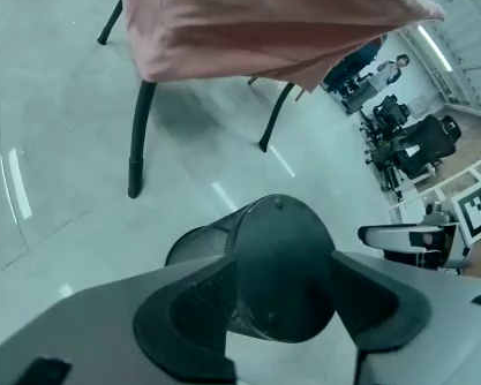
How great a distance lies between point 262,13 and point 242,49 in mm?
78

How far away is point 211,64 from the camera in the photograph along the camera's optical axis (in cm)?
25.0

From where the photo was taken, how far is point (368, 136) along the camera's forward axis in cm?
270.7

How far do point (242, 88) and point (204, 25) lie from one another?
0.729m

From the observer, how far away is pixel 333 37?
233 mm

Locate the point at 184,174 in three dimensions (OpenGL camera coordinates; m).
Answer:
(-0.151, 0.046, -0.478)

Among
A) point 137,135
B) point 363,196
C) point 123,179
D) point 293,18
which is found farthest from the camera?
point 363,196

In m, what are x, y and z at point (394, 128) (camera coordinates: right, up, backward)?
(2.829, 1.171, -2.271)

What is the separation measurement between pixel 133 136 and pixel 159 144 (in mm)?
157

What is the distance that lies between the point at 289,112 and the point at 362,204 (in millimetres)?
888

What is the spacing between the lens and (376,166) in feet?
6.366

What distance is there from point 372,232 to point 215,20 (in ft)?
1.161

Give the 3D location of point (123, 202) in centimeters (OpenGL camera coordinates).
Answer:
(-25.8, -2.6, -37.1)

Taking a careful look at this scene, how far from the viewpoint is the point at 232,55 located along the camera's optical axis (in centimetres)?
24.8

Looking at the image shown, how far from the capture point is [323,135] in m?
1.227

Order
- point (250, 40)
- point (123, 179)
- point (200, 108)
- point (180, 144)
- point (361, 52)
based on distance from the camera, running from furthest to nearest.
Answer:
1. point (361, 52)
2. point (200, 108)
3. point (180, 144)
4. point (123, 179)
5. point (250, 40)

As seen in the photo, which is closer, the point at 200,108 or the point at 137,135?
the point at 137,135

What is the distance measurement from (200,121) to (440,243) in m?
0.675

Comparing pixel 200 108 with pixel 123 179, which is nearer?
pixel 123 179

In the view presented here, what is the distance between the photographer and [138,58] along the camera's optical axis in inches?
9.29

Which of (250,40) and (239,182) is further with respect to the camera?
(239,182)

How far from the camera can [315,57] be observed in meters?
0.294

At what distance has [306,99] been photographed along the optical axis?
4.551 feet
